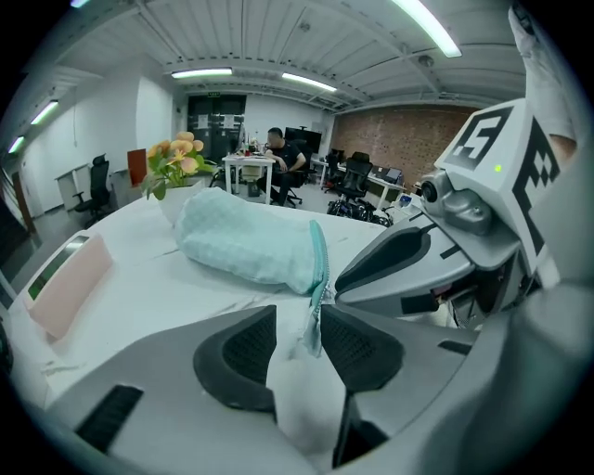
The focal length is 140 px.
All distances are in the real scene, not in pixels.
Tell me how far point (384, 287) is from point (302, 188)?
364.5 cm

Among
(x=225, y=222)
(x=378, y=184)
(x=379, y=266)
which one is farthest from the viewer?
(x=378, y=184)

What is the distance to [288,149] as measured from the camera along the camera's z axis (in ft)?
5.90

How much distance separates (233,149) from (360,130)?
316.3 cm

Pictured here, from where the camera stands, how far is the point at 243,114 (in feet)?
10.36

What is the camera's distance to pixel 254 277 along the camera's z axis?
12.8 centimetres

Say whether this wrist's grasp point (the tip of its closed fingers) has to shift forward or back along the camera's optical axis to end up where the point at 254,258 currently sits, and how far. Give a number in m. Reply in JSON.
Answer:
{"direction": "forward", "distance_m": 0.021}

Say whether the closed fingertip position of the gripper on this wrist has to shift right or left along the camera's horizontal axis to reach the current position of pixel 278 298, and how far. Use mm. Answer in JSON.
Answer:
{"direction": "left", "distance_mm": 26}

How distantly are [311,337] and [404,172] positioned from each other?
3003 mm

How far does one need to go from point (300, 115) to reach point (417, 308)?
4.96 metres

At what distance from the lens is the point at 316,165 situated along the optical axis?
4.04 m

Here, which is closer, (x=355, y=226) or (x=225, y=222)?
(x=225, y=222)

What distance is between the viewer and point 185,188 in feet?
0.54

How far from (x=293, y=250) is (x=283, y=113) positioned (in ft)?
15.78

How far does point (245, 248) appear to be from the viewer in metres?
0.14

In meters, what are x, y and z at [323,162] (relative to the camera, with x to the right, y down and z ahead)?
(0.738, -2.110, 3.681)

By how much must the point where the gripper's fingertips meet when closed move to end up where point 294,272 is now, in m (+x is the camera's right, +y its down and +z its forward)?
(-0.011, -0.019, 0.024)

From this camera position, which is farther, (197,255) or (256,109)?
(256,109)

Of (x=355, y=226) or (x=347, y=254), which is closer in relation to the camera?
(x=347, y=254)

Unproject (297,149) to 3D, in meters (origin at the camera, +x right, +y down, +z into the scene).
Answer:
(-0.001, -1.231, 1.792)

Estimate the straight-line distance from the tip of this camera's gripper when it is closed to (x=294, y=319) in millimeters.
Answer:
23

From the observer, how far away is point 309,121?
11.645ft

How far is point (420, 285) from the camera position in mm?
63

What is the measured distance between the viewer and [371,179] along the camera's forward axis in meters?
2.29

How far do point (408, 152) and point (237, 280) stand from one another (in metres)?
3.11

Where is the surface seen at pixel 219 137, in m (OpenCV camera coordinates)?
(-2.334, -2.968, 3.353)

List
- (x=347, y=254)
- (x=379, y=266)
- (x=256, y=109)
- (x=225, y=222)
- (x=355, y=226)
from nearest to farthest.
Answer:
(x=379, y=266) → (x=225, y=222) → (x=347, y=254) → (x=355, y=226) → (x=256, y=109)
